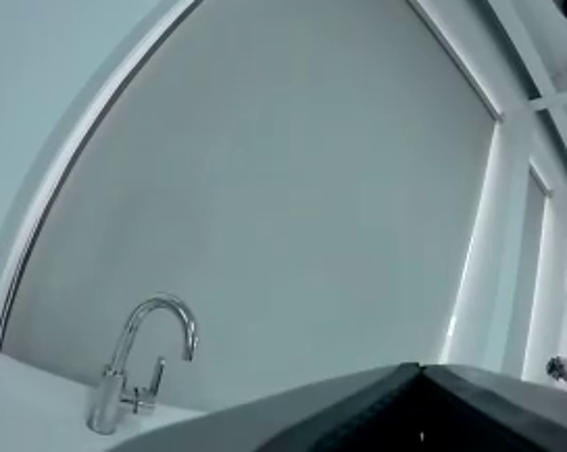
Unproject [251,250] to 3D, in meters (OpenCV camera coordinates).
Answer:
(-0.090, 0.068, 0.917)

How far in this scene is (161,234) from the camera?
2.664 feet

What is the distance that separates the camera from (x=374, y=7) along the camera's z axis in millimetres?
1162

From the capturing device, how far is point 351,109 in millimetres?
1096

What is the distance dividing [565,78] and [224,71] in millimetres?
2088

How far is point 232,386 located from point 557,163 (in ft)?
8.802

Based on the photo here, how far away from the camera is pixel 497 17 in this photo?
4.325 ft

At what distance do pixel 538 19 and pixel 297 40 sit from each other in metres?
1.542

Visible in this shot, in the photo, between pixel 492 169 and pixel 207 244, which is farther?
pixel 492 169

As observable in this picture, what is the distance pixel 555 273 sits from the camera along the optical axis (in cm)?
197.2

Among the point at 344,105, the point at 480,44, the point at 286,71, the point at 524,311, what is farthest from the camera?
the point at 524,311

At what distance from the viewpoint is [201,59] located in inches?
33.65

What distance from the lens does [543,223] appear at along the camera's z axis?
2029 millimetres

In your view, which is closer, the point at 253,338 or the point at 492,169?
the point at 253,338

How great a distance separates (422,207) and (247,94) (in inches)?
33.16

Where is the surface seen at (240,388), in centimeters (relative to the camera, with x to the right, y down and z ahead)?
(-14.0, 44.5, 87.7)

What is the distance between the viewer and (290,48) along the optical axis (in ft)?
3.227

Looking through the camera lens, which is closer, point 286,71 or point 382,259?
point 286,71

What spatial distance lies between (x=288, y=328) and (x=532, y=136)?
1912mm

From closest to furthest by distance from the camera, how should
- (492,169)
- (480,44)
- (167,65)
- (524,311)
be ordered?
(167,65)
(480,44)
(492,169)
(524,311)

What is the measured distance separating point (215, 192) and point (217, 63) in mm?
361

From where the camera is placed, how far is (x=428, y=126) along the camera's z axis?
4.309ft

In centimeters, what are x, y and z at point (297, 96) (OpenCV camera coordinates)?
(2.6, -41.1, 99.4)
